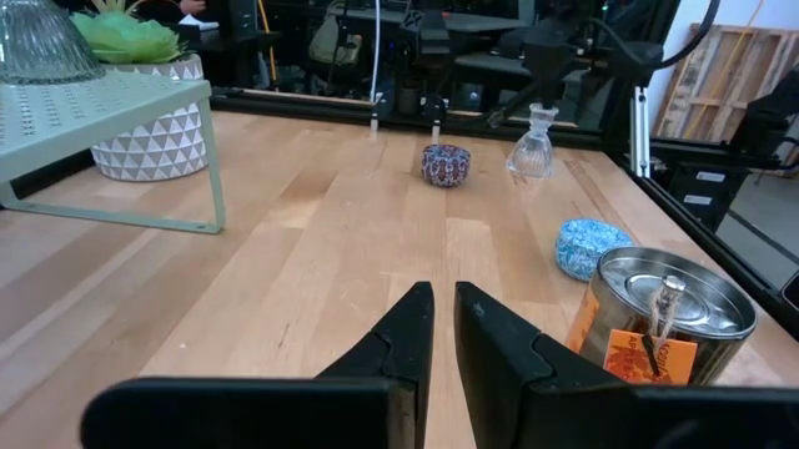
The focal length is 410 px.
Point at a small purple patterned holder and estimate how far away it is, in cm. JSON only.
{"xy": [445, 157], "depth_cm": 50.7}
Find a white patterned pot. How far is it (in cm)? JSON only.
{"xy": [154, 154], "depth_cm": 45.4}
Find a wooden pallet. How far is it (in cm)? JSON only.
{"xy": [717, 82], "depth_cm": 334.8}
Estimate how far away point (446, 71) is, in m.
0.693
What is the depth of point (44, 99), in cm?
25.4
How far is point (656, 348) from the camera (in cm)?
20.0
